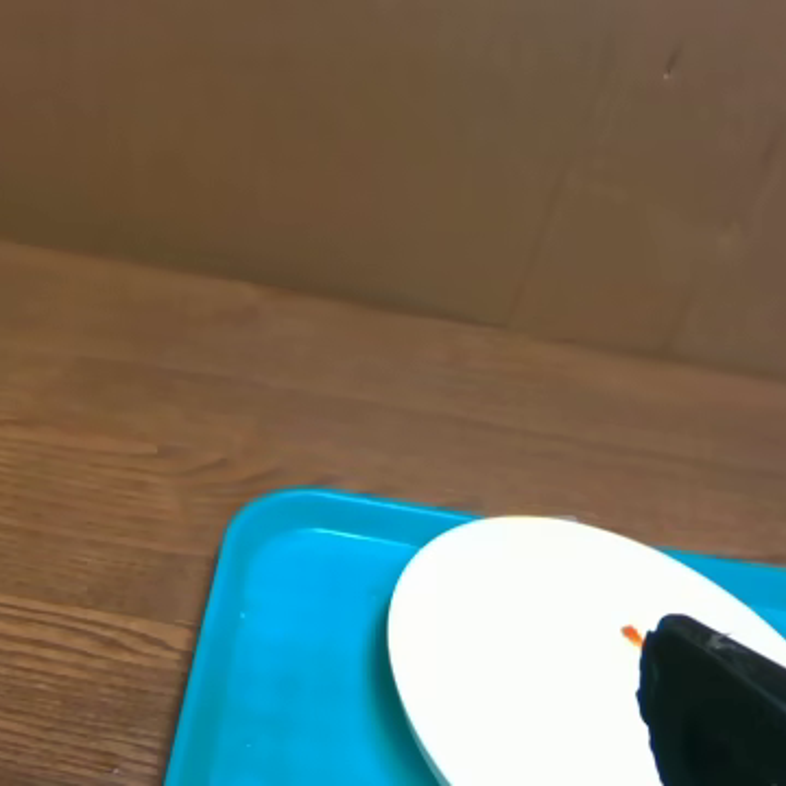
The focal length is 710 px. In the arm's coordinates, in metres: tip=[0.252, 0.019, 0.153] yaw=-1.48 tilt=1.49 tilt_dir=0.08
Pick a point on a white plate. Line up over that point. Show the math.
White plate: at (527, 636)
Going straight down, the gripper lands: below the image
Error right in the image ≈ 0.131 m
Error up in the image ≈ 0.153 m
Image right, in the arm's axes = (cos(yaw), sin(yaw)) = (cos(-1.48), sin(-1.48)) = (0.091, -0.996)
Image up, in the arm's axes = (-sin(yaw), cos(yaw)) = (0.996, 0.091)
Move = error right × image right + error up × image up = 0.131 × (0.091, -0.996) + 0.153 × (0.996, 0.091) = (0.164, -0.117) m
Target = tip + move = (0.252, 0.019) + (0.164, -0.117) = (0.416, -0.098) m
Length of the move = √(0.164² + (-0.117)²) = 0.201 m
Lined up before the move (within 0.02 m)? 0.201 ≥ 0.02, so no
